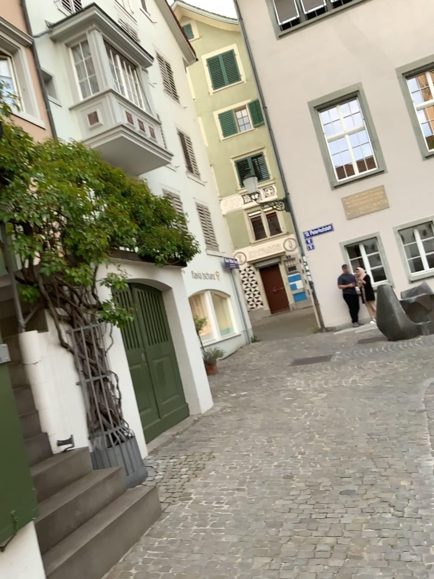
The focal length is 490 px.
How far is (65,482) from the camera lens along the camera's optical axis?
335 centimetres

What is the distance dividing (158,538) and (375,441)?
2212 mm

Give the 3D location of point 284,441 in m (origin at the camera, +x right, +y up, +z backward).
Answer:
(0.67, -1.54, -4.87)

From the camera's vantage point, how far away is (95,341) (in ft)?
15.0

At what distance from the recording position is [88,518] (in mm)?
3170

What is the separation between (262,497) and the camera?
363cm

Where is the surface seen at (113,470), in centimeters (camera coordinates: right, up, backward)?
(-80, -140, -372)

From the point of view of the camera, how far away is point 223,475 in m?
4.21

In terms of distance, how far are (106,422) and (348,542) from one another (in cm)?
241

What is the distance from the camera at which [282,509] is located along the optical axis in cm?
339

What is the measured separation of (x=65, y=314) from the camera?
4.33 m

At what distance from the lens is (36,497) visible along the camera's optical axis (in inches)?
118

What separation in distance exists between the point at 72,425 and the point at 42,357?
2.18 ft

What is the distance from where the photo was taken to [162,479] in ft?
14.1

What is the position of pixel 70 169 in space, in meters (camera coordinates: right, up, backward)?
(-1.35, 1.08, -4.44)
